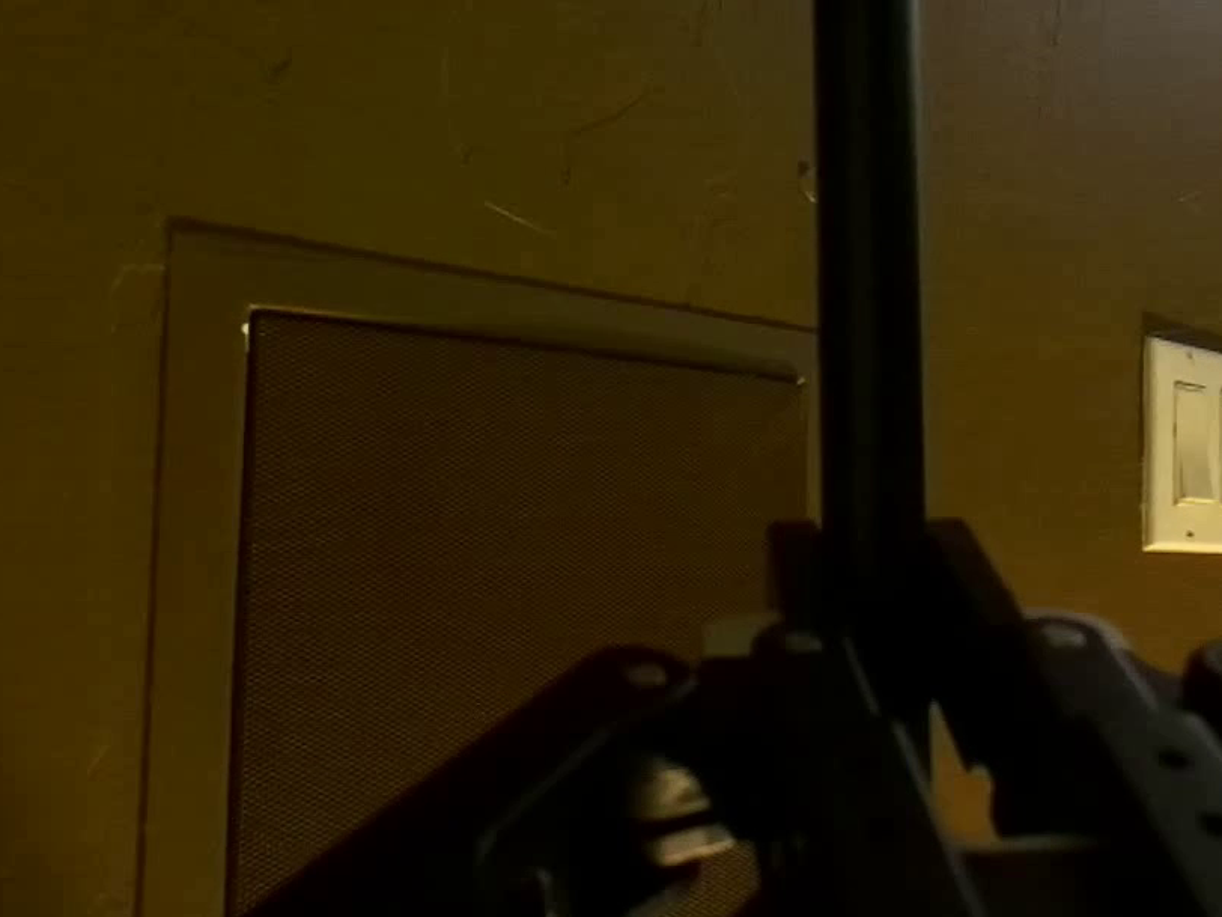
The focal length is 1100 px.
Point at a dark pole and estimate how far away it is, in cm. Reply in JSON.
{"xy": [876, 258], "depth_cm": 15.0}
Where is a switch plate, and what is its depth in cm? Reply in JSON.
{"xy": [1203, 488], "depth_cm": 62.1}
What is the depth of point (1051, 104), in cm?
54.0
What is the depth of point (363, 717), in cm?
34.0
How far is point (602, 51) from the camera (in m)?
0.395
